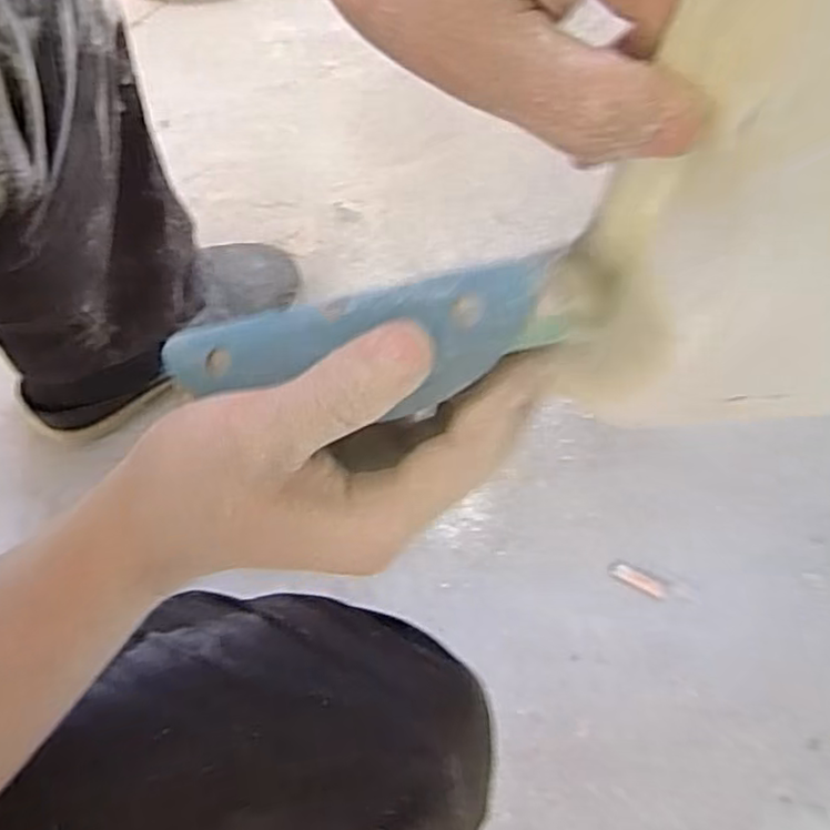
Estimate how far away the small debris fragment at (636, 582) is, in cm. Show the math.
Edge pixels: (611, 566), (669, 594)
Physical span ≈ 5.6 cm
Span in pixels = √((669 - 611)² + (594 - 566)²) = 64 px
Focal length ≈ 750 px
Depth = focal length · physical span / span in pixels = 750 · 5.6 / 64 = 65.6 cm
